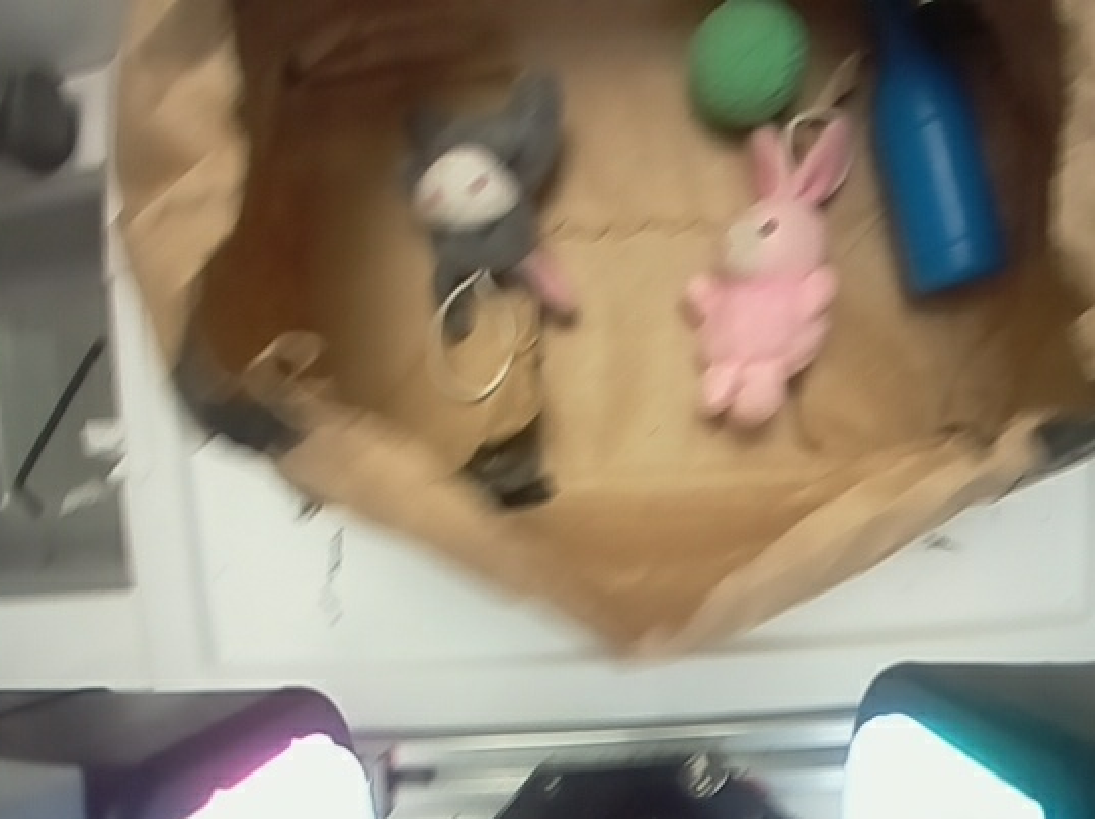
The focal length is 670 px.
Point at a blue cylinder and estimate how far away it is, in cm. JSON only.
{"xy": [934, 172], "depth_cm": 22.3}
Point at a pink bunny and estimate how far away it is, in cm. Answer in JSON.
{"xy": [760, 308], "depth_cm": 23.0}
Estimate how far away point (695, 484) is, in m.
0.27
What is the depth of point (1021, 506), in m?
0.26
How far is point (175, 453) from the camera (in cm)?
28.7
